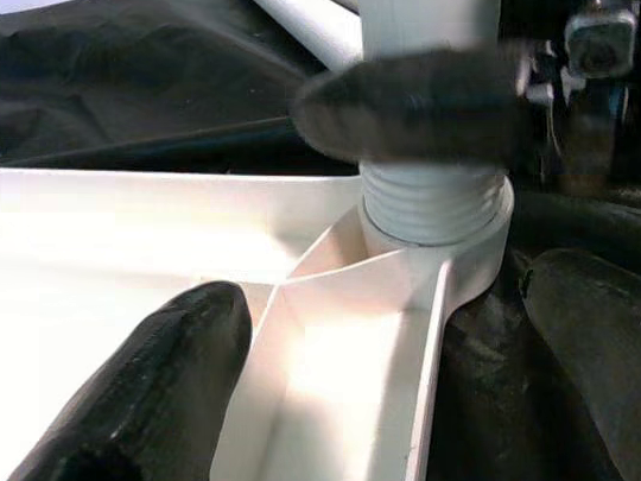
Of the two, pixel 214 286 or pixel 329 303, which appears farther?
pixel 329 303

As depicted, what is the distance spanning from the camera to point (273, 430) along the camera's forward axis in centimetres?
14.6

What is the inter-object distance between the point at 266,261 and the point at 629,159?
0.415ft

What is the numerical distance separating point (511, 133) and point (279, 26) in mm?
265

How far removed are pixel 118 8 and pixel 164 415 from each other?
1.271 ft

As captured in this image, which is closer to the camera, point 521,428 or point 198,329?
point 198,329

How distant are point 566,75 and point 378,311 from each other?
0.10m

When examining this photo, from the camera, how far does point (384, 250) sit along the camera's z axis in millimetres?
157

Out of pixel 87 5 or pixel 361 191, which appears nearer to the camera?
pixel 361 191

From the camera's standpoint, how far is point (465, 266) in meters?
0.15

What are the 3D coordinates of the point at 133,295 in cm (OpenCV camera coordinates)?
(-6.8, 2.0, 18.3)

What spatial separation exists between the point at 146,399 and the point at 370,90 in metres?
0.07

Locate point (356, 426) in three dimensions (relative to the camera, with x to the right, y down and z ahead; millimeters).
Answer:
(11, 54, 141)

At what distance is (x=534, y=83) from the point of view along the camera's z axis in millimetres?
90

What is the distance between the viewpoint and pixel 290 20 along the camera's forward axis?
29.5 cm

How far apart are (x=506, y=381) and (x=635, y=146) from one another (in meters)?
0.09

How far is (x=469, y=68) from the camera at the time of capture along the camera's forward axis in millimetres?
92

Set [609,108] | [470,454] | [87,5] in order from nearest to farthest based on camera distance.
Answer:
[609,108] < [470,454] < [87,5]

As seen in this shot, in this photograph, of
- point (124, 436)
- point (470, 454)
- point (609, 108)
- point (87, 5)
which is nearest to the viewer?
point (124, 436)

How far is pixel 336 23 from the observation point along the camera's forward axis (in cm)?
25.9

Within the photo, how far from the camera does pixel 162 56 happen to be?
1.021ft

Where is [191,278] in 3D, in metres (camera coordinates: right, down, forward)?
(-0.046, 0.014, 0.179)

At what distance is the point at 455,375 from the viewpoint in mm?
154
